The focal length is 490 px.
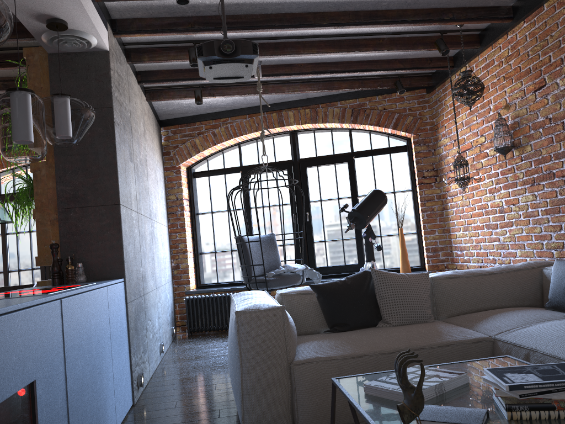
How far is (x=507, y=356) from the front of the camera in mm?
2023

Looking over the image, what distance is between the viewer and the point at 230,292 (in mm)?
6055

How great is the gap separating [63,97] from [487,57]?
143 inches

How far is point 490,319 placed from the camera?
2.95 m

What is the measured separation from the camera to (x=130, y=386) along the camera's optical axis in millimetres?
3198

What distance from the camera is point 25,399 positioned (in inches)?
64.2

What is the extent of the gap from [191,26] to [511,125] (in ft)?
9.10

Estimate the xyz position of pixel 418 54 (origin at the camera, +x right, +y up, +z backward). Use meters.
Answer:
(1.36, 1.60, -4.88)

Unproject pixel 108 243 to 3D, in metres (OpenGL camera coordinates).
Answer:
(-1.17, -0.19, -3.29)

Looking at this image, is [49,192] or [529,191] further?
[529,191]

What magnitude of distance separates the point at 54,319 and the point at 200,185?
140 ft

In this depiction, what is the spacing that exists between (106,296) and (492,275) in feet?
8.39

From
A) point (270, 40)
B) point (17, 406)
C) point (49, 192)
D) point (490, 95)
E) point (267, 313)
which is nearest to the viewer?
point (17, 406)

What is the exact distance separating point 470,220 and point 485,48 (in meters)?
1.67

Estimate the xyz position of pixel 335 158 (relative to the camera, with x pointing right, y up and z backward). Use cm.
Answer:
(67, 72, -616)

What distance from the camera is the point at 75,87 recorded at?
3345 mm

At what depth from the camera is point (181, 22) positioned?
3.64 metres

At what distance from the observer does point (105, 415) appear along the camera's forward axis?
8.32 ft

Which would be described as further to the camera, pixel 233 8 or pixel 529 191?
pixel 529 191

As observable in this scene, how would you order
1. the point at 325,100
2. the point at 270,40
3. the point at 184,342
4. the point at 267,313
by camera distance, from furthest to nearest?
the point at 325,100 > the point at 184,342 > the point at 270,40 > the point at 267,313

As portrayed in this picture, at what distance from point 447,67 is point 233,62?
270 centimetres

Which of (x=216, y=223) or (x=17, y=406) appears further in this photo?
(x=216, y=223)

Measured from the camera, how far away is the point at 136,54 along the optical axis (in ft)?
13.5
